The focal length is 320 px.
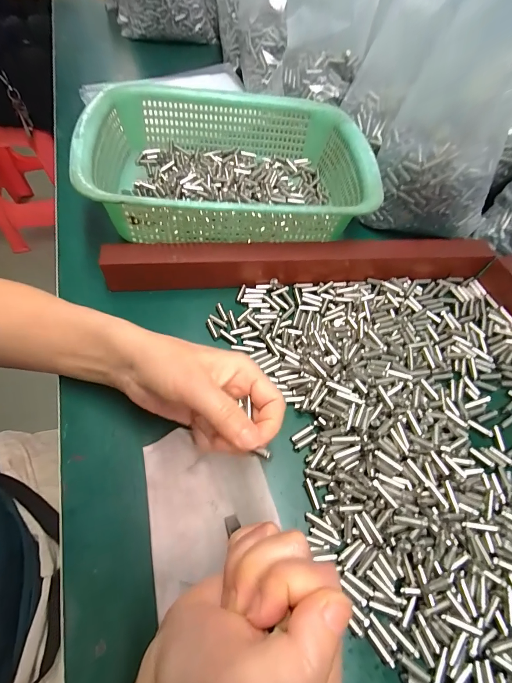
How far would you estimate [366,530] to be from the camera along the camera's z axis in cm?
21.8

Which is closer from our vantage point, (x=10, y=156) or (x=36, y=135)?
(x=36, y=135)

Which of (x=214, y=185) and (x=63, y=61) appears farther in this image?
(x=63, y=61)

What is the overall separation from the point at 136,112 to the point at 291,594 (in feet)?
1.603

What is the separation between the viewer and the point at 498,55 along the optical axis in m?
0.298

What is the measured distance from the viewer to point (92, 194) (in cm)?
27.1

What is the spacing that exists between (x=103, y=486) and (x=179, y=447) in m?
0.058

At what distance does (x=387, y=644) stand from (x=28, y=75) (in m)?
1.361

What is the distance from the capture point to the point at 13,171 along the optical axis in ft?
4.510

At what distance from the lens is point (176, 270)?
1.009 feet

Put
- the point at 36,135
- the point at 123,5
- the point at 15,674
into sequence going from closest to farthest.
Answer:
1. the point at 15,674
2. the point at 123,5
3. the point at 36,135

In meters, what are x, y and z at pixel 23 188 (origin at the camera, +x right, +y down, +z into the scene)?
(-1.058, -0.682, 1.465)

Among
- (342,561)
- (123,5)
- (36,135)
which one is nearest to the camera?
(342,561)

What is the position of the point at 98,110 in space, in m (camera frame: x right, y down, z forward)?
(-0.169, -0.244, 0.348)

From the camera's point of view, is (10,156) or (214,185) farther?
(10,156)

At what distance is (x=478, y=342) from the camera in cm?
32.4

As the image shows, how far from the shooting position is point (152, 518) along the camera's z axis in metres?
0.217

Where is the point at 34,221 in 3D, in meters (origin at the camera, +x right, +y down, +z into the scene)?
(-0.861, -0.454, 1.247)

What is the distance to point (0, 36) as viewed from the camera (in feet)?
2.768

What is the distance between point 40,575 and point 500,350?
1.728ft

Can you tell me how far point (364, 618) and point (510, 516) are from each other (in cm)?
13.1

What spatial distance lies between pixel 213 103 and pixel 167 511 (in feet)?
1.474

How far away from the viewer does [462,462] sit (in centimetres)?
25.2
